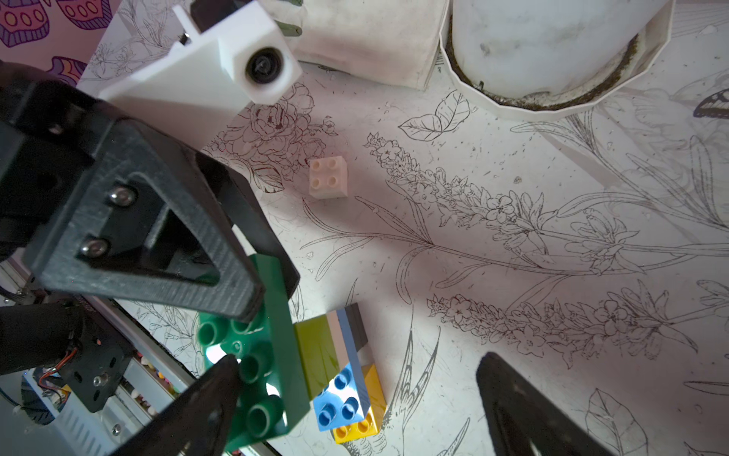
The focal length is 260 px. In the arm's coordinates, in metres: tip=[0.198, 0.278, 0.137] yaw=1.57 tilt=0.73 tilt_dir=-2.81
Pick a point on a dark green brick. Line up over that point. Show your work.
Dark green brick: pixel (272, 347)
Where the gripper would land: (401, 322)
Offset right in the picture: about -0.032 m
Offset up in the picture: about 0.006 m (as if seen from straight overhead; perspective puts the point's pixel below the landing spot)
Picture right, in the arm's axes = (cos(yaw), sin(yaw)) = (cos(1.57), sin(1.57)) = (0.001, 1.000)
Picture up, in the arm's axes = (-sin(yaw), cos(yaw)) = (-1.000, 0.001)
Move = offset right * picture right + offset up * picture up = -0.032 * (0.001, 1.000) + 0.006 * (-1.000, 0.001) = (-0.006, -0.032) m
New position = tip + move = (0.198, 0.278) + (-0.006, -0.032) = (0.192, 0.246) m
Length of the move = sqrt((-0.006)^2 + (-0.032)^2) = 0.033 m
Lined up before the move (within 0.02 m)? 0.033 >= 0.02, so no
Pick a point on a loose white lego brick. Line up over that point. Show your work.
Loose white lego brick: pixel (328, 176)
Where the gripper would land: (401, 322)
Offset right in the picture: about -0.060 m
Offset up in the picture: about 0.119 m
Picture right, in the arm's axes = (cos(yaw), sin(yaw)) = (cos(1.57), sin(1.57)) = (0.001, 1.000)
Picture up, in the arm's axes = (-sin(yaw), cos(yaw)) = (-1.000, 0.001)
Move = offset right * picture right + offset up * picture up = -0.060 * (0.001, 1.000) + 0.119 * (-1.000, 0.001) = (-0.119, -0.060) m
New position = tip + move = (0.198, 0.278) + (-0.119, -0.060) = (0.079, 0.218) m
Length of the move = sqrt((-0.119)^2 + (-0.060)^2) = 0.133 m
Lined up before the move (within 0.02 m)? 0.133 >= 0.02, so no
